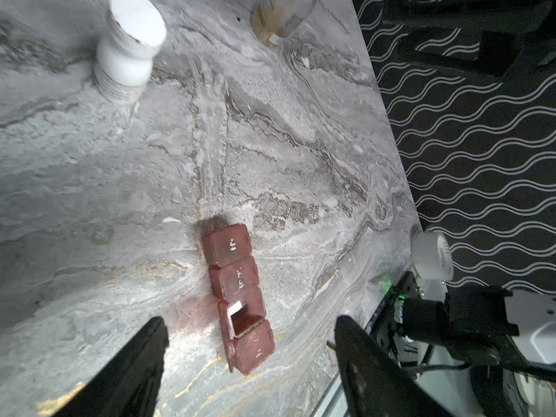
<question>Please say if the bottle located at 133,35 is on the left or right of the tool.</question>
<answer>For the bottle located at 133,35, it's left.</answer>
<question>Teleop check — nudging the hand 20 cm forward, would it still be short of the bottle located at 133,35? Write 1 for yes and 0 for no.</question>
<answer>0</answer>
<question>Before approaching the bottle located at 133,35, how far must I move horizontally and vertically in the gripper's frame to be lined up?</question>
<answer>It's 6.6 cm to the left and 10.4 cm up in the gripper's frame.</answer>
